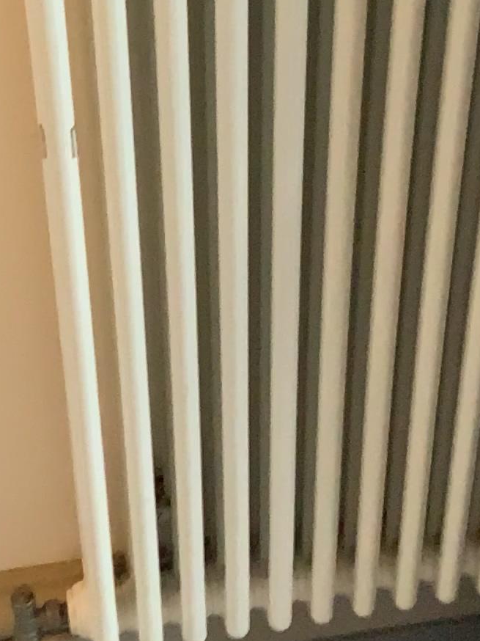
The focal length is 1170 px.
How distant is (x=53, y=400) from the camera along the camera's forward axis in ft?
3.93

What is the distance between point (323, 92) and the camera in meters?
0.95

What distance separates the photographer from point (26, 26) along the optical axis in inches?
35.5

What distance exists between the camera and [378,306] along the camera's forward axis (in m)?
1.08

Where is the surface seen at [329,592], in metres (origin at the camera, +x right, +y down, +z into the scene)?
(0.09, 0.28, 1.25)

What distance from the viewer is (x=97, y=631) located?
1.25 metres

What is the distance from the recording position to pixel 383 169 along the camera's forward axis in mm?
969

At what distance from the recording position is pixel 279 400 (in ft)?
3.63

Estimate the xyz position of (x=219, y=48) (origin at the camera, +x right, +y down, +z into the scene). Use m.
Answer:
(-0.02, -0.21, 0.87)

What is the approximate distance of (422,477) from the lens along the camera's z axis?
1200mm

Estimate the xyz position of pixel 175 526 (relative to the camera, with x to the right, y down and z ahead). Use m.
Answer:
(-0.06, 0.20, 1.16)

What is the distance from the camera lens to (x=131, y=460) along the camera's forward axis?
1106 millimetres
